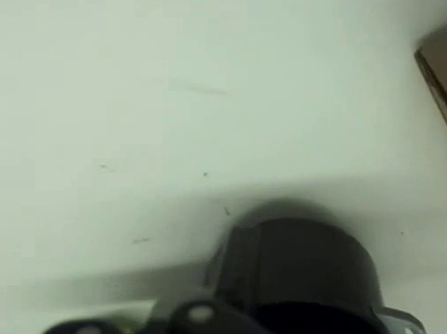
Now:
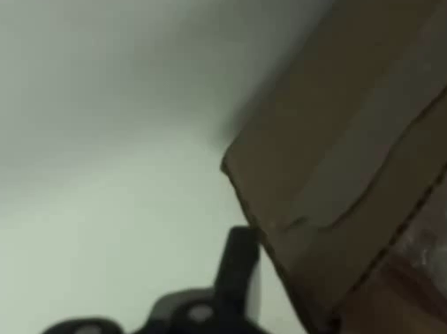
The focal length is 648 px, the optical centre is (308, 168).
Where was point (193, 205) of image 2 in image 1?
[422, 112]
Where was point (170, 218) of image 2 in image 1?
[404, 114]
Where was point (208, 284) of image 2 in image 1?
[404, 165]
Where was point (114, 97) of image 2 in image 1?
[413, 27]
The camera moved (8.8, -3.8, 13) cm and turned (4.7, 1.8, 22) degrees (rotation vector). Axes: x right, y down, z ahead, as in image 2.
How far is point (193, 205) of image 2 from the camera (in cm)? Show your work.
In image 1: (422, 112)
Lens distortion: small
With the camera's turn undone = (422, 112) rotated by (-4.7, -1.8, -22) degrees = (382, 130)
Shift in x = 382 − 193 = 189 px
Pixels from centre = 382 − 308 = 74 px
Depth = (focal length × move right − pixels from centre × move ahead) / shift = (648 × 8.8 − 74 × 13) / 189 = (5702.4 − 962) / 189 = 4740.4 / 189 = 25.1 cm
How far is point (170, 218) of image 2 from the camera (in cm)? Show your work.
In image 1: (404, 114)
Lens distortion: small
With the camera's turn undone = (404, 114) rotated by (-4.7, -1.8, -22) degrees = (366, 138)
Shift in x = 366 − 170 = 196 px
Pixels from centre = 366 − 308 = 58 px
Depth = (focal length × move right − pixels from centre × move ahead) / shift = (648 × 8.8 − 58 × 13) / 196 = (5702.4 − 754) / 196 = 4948.4 / 196 = 25.2 cm
